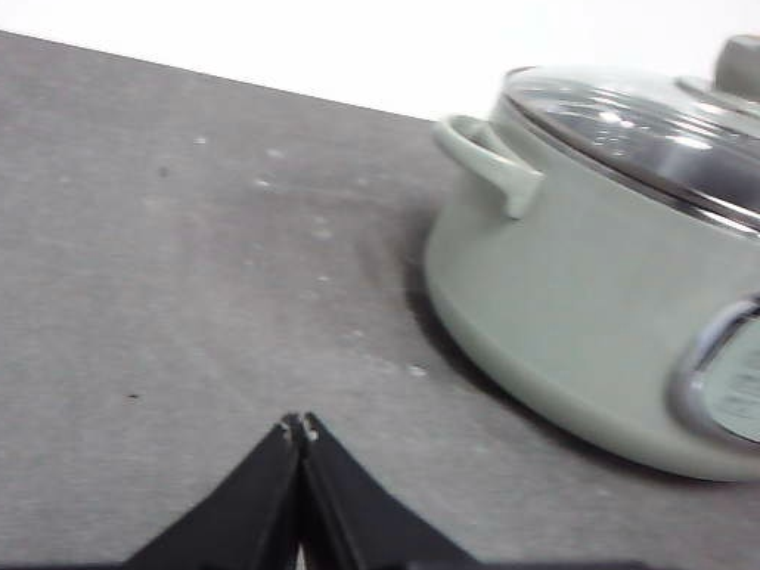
Q: In which lateral direction, left or right, does the pot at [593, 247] sit relative to the gripper?
(1) right
(2) left
A: (1)
Q: I'd like the distance from the camera to the pot.
(1) 30.1 cm
(2) 56.5 cm
A: (1)
